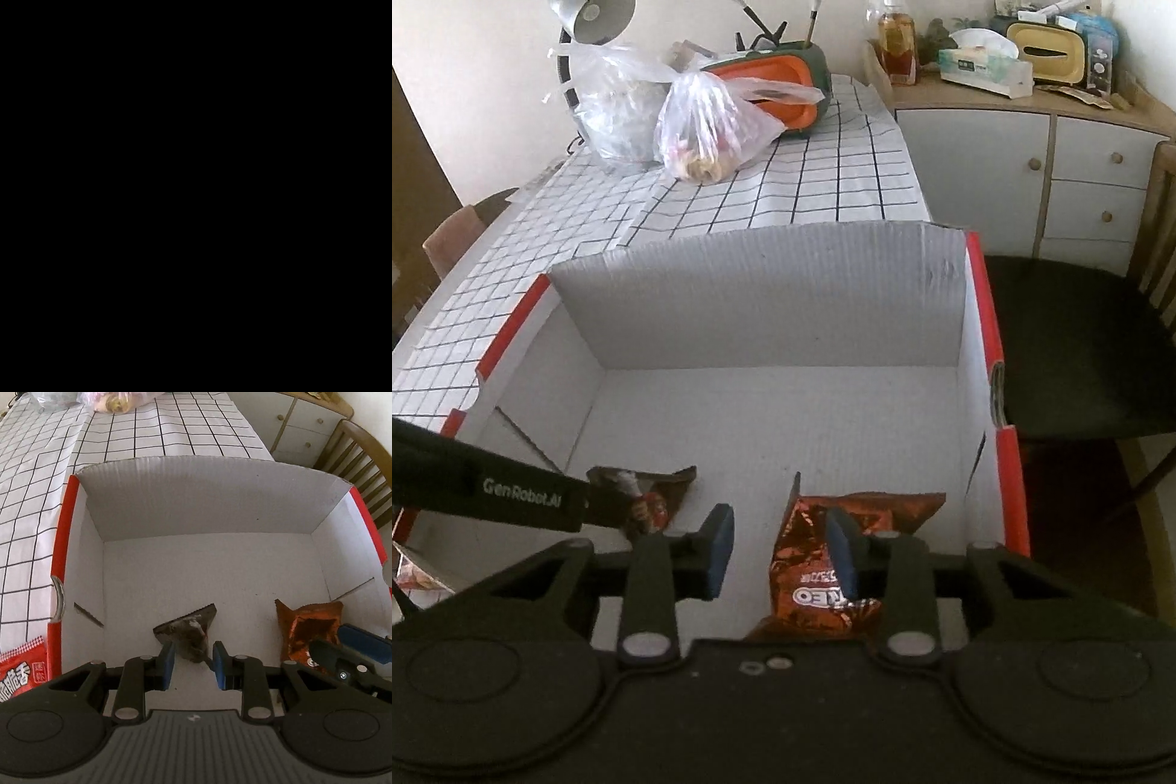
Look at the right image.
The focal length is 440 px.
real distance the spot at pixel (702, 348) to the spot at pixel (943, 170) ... 616mm
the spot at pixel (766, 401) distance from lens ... 298mm
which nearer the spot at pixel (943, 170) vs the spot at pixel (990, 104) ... the spot at pixel (990, 104)
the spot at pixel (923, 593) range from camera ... 68mm
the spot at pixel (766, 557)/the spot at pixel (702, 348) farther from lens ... the spot at pixel (702, 348)
